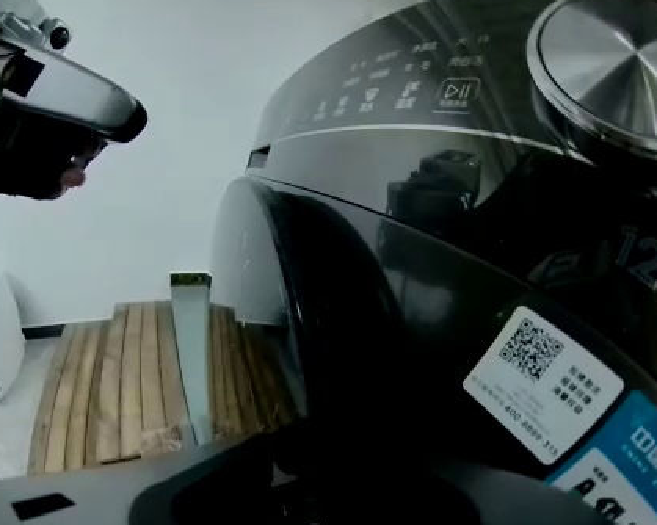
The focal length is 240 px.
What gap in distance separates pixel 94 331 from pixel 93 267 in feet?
1.19

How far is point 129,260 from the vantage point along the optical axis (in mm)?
1084

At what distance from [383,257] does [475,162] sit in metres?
0.06

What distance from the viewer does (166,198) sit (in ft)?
3.69

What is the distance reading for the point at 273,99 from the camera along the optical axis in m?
0.32

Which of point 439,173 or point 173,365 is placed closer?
point 439,173

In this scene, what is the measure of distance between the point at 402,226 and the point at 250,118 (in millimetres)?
1461

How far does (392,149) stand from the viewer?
0.347 ft

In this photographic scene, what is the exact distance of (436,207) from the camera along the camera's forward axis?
0.281 feet

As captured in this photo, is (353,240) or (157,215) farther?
(157,215)

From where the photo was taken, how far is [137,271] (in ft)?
3.69

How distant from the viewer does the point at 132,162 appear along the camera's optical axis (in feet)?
3.15

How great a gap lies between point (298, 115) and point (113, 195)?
1.31 metres

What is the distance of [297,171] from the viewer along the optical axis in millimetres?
188

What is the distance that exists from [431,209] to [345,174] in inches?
2.39

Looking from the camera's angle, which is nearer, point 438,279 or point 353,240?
point 438,279

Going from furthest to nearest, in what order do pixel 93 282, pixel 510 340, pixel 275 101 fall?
1. pixel 93 282
2. pixel 275 101
3. pixel 510 340

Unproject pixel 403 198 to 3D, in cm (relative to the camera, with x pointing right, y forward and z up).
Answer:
(3.1, 9.9, 2.7)

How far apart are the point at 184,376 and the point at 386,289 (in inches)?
40.14

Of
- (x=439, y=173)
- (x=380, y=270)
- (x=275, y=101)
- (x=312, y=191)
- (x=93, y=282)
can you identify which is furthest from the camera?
(x=93, y=282)

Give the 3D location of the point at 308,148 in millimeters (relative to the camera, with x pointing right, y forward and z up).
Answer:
(-14, 176, 87)

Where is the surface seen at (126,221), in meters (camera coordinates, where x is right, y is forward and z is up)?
(-1.050, 1.023, 0.271)

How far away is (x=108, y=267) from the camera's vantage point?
1.02m
